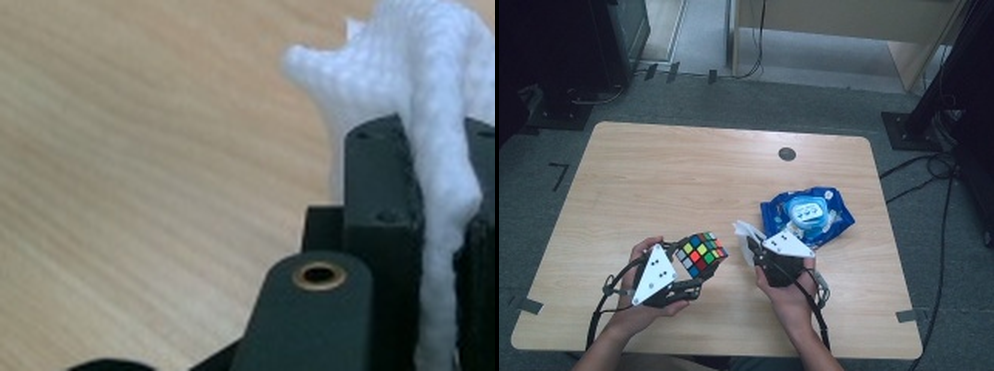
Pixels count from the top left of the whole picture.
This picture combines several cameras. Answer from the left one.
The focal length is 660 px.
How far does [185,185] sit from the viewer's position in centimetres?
22.6

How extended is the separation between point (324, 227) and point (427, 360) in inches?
0.84

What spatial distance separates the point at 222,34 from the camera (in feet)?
0.92

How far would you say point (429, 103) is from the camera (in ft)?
0.29

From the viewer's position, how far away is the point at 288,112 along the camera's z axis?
0.24m

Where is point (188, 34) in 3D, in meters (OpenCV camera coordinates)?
(-0.024, -0.064, 0.282)

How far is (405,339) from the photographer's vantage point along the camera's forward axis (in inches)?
3.10

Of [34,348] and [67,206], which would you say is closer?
[34,348]

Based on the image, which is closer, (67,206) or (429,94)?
(429,94)

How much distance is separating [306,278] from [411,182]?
0.075ft

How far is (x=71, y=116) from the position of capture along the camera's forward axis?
0.843 feet

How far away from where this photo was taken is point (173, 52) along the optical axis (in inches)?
10.82

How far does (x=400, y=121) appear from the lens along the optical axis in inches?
3.98

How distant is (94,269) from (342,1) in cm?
15.6

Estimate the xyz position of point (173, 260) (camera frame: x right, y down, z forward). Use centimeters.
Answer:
(-2.1, 2.2, 20.7)

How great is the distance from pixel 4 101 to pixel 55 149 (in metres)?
0.04
